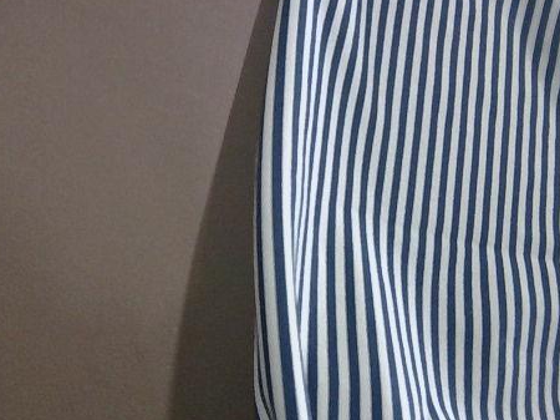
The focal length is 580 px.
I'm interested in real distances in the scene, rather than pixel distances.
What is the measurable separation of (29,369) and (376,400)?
0.333 ft

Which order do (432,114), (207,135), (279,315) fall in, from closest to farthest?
(279,315), (207,135), (432,114)

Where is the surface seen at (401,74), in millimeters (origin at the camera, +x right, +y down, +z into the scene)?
(45, -50, 214)

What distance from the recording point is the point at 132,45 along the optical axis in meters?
0.188

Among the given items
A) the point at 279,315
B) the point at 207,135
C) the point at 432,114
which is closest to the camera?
the point at 279,315

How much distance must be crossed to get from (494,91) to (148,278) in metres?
0.148

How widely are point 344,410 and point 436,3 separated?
0.155m

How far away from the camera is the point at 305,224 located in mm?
188

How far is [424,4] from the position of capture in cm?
22.3

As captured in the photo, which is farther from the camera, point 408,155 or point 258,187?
point 408,155

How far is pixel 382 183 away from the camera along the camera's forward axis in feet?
0.668

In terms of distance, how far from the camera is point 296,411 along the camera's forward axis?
15.5 cm

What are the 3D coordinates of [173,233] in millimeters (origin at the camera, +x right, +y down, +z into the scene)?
(-33, 7, 181)

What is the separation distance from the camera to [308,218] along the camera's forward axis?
190 millimetres

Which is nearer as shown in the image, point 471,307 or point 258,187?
point 258,187

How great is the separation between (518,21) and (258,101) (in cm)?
11.5

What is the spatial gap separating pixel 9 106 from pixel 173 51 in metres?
0.055

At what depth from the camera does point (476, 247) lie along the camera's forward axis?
0.210 metres

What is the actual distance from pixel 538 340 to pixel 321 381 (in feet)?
0.282

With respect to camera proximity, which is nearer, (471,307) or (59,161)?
(59,161)

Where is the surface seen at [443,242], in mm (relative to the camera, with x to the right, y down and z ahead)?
(58, 11, 207)

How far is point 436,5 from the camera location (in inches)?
8.86

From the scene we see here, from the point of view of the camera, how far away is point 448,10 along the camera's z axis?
0.226 metres
